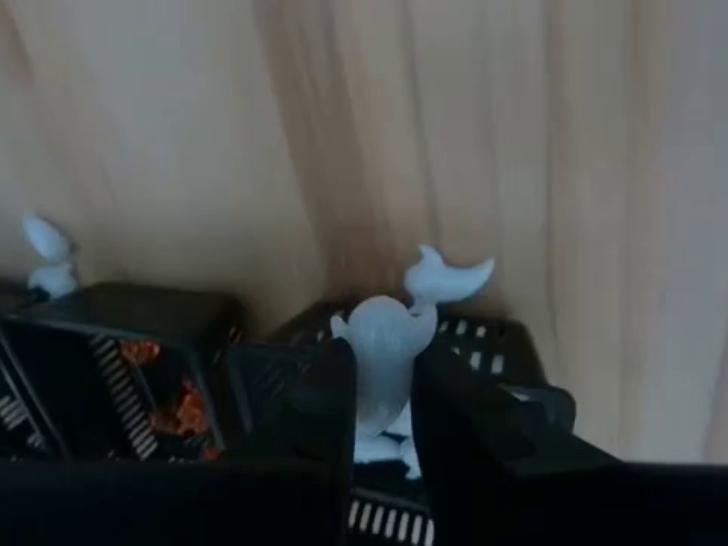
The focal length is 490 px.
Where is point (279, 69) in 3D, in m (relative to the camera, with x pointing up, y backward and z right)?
(0.072, -0.172, -0.030)

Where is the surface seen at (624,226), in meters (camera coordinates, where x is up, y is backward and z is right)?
(0.015, -0.165, 0.084)

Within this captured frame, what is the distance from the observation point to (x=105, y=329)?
0.615 feet

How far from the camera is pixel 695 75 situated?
0.14 m

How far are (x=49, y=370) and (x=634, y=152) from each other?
0.26 m

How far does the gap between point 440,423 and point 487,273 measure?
11.3 cm

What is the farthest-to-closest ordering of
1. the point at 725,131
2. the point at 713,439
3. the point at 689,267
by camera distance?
the point at 713,439 > the point at 689,267 > the point at 725,131

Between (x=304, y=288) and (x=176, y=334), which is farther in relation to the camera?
(x=304, y=288)

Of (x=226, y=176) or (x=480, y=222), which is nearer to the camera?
(x=480, y=222)

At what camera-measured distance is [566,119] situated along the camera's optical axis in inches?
6.08

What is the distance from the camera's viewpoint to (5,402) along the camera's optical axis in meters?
0.33

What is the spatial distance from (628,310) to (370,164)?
10.4 cm

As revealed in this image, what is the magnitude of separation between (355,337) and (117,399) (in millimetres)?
222

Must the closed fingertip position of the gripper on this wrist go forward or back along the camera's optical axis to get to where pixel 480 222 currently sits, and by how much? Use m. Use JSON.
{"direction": "forward", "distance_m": 0.069}

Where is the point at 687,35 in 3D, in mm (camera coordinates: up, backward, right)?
(63, -136, 86)

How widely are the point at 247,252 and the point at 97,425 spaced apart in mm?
141

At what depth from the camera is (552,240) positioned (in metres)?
0.17

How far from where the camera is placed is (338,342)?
0.10 meters

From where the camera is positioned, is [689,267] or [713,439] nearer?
[689,267]

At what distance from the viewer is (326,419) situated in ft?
0.23

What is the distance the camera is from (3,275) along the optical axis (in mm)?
279

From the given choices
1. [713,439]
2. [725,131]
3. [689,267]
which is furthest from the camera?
[713,439]

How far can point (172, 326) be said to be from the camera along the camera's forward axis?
0.19 metres

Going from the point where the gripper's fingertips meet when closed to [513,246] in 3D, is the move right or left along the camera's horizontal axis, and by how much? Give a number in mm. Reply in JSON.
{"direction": "right", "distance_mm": 50}

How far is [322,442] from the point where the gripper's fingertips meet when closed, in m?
0.05

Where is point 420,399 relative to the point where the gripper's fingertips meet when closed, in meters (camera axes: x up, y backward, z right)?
(-0.004, 0.020, 0.007)

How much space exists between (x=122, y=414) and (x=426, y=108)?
0.781 ft
